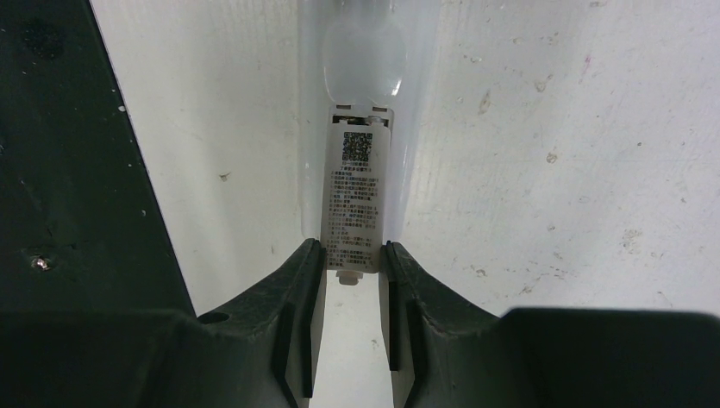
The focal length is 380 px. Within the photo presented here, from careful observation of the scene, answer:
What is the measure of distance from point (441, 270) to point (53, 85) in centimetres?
20.8

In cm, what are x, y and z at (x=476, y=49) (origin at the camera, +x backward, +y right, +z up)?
(-14.8, 4.6, 6.1)

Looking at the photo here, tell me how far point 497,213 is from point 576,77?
72mm

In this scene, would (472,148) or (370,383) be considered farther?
(370,383)

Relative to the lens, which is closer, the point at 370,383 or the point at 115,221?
the point at 115,221

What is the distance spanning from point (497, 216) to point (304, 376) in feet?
0.453

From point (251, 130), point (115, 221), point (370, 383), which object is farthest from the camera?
point (370, 383)

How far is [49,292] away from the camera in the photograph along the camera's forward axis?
229 millimetres

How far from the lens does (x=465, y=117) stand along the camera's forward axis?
0.538ft

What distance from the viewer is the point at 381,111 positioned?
0.131 meters

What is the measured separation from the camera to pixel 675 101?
15.9 centimetres

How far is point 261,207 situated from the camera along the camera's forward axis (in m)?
0.193

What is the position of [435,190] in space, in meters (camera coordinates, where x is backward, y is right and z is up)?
(-0.186, 0.037, 0.007)

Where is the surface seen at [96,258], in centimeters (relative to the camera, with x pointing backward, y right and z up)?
(-21.4, -15.2, -3.1)

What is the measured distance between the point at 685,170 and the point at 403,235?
13.9 centimetres

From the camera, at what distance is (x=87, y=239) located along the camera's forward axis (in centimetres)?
20.6

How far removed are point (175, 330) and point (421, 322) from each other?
4.7cm

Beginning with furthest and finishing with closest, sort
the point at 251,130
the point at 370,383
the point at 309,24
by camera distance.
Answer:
the point at 370,383, the point at 251,130, the point at 309,24

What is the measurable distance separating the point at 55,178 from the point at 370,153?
162mm

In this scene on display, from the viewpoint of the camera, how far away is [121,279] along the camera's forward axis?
224 mm

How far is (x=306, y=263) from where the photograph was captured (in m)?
0.116

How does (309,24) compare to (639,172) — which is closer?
(309,24)

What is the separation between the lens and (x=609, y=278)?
0.721 ft
